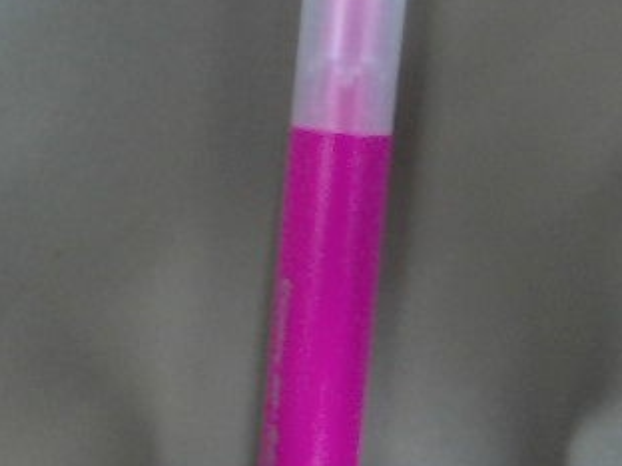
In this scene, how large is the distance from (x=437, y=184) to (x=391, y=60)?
21mm

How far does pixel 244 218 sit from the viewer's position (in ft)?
0.488

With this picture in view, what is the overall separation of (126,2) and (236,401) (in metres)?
0.067

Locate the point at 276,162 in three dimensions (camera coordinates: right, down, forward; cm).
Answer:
(-0.6, -1.1, 14.7)

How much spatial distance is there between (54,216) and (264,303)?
0.037 m

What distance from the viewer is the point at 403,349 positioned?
15.1 centimetres

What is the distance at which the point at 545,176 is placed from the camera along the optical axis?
14.7 cm

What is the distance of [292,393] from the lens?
0.471ft

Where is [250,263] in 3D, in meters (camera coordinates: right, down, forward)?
(-0.010, 0.005, 0.150)

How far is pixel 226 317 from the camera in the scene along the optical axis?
0.151 m

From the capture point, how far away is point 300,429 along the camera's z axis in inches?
5.66

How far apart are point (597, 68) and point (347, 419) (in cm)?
6.7

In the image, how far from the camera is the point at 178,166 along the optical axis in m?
0.147

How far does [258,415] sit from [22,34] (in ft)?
0.237

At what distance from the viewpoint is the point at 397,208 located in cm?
14.8

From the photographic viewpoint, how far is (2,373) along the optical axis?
153 millimetres

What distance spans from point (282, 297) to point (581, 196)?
0.163 ft

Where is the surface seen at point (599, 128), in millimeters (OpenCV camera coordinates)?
(45, -16, 146)
